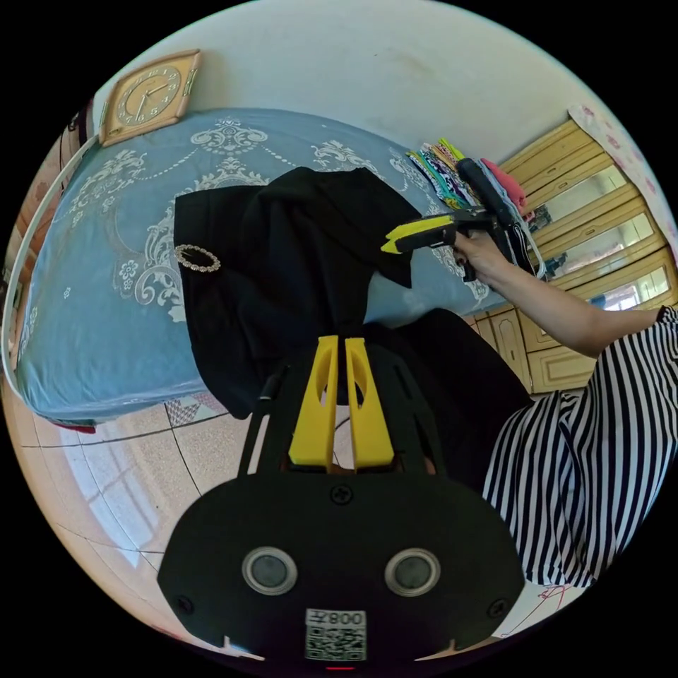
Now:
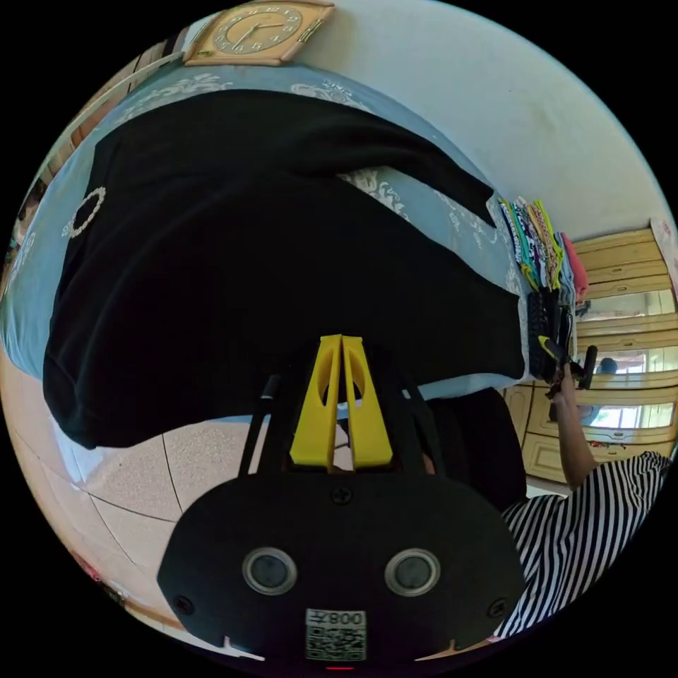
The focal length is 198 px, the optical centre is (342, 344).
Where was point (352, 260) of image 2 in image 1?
[258, 243]
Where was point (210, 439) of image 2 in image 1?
[226, 452]
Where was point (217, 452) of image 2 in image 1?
[236, 462]
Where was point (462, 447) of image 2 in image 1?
[415, 355]
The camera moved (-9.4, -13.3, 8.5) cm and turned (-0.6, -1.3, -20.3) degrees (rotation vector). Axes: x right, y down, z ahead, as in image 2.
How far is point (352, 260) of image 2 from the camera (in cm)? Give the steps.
Match in image 1: (258, 243)
Lens distortion: too large to triangulate
Estimated depth ≈ 26.7 cm
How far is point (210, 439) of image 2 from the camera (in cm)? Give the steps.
Match in image 1: (226, 452)
Lens distortion: too large to triangulate
Estimated depth ≈ 69.6 cm
